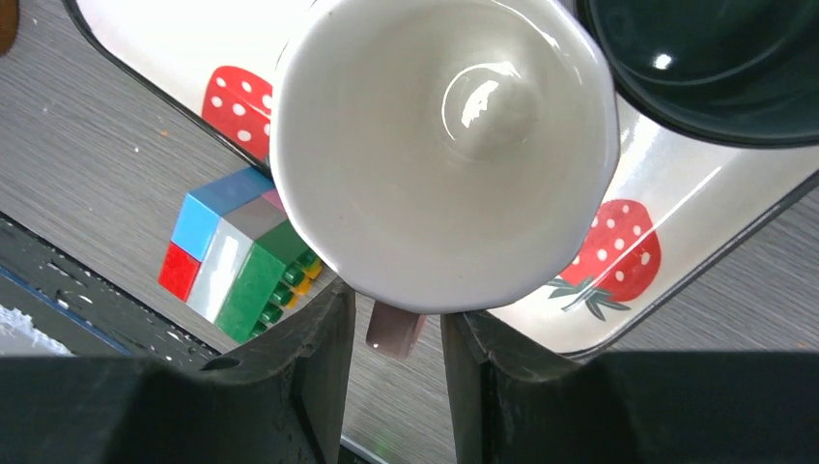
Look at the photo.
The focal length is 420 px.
**If the gripper were to line up with the multicoloured block toy near <240, 270>, would it shift left or right? Reply in plain English.**
Looks like left.

**How far must you still advance to be level with the multicoloured block toy near <240, 270>? Reply in plain English.**
Something like 35 millimeters.

